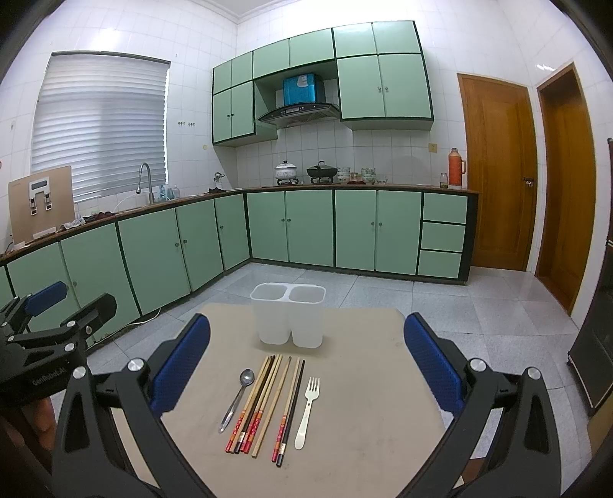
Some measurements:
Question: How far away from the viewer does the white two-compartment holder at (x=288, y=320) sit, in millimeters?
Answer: 476 millimeters.

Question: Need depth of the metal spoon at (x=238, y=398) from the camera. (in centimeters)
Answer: 34.3 centimeters.

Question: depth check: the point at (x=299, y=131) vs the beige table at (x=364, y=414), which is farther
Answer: The point at (x=299, y=131).

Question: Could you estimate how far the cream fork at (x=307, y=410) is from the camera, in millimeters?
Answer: 322 millimeters.

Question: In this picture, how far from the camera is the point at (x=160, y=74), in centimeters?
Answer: 151.1 centimeters.

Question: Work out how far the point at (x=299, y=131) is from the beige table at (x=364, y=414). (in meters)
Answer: 2.625 meters.

